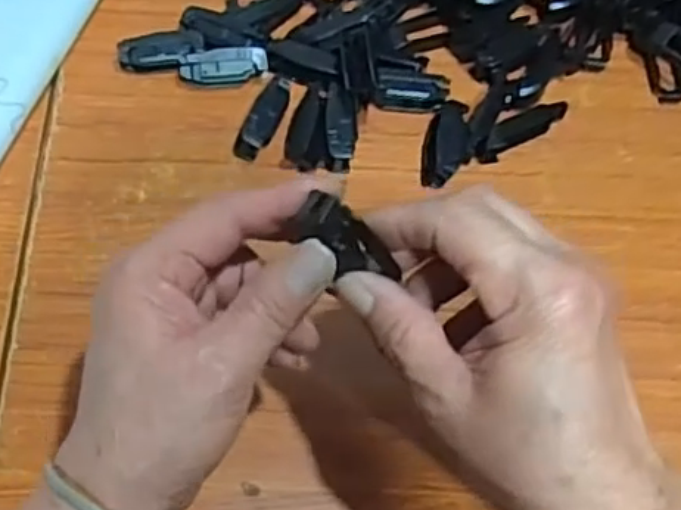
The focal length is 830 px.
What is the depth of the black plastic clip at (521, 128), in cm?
45.9
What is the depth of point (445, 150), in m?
0.442
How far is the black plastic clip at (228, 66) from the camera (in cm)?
47.3
